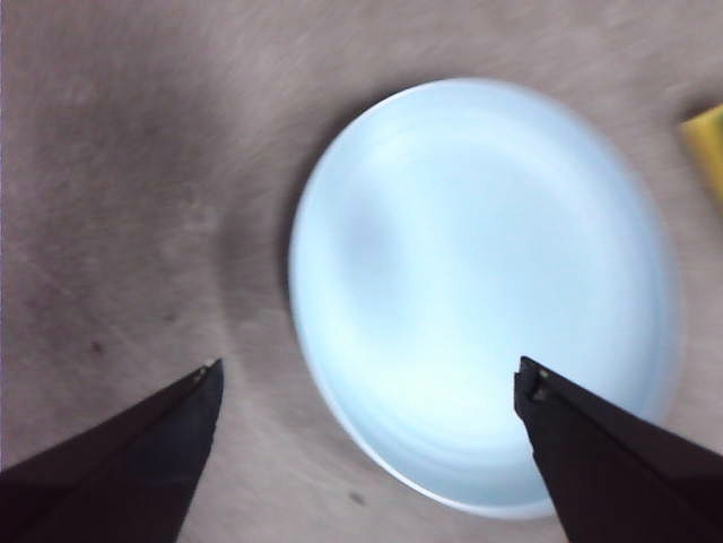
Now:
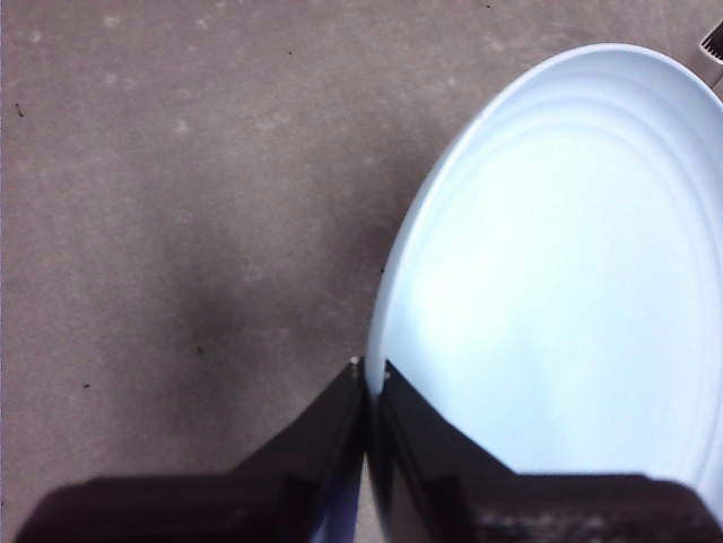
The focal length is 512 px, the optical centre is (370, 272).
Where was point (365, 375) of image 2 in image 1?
on the gripper
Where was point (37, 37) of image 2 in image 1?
out of view
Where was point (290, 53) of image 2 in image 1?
out of view
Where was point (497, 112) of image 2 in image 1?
moved
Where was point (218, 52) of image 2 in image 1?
out of view
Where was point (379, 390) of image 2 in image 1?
on the gripper
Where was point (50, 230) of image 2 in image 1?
out of view
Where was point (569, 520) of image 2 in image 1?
on the gripper
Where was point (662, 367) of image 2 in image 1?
out of view
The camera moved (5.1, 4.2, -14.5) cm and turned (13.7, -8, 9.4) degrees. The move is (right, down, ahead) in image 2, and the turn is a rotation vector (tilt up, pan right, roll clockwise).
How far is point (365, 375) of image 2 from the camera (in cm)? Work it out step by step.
In image 1: it moves with the camera, so can't triangulate
Depth by eye ~ 11.9 cm
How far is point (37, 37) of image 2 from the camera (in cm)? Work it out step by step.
In image 1: out of view, so can't triangulate
Depth by eye ~ 45.9 cm
